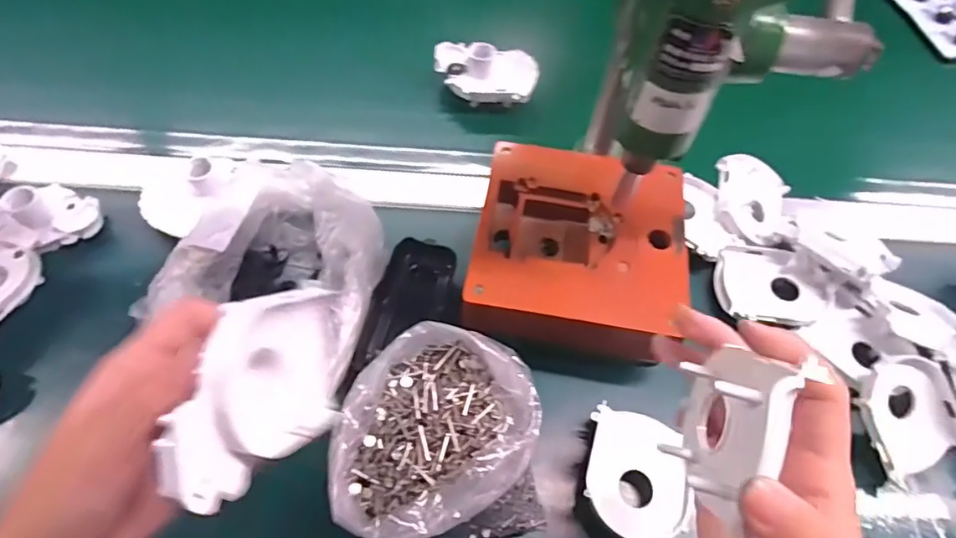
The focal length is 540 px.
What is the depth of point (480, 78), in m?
0.523
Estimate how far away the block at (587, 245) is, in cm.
40.7
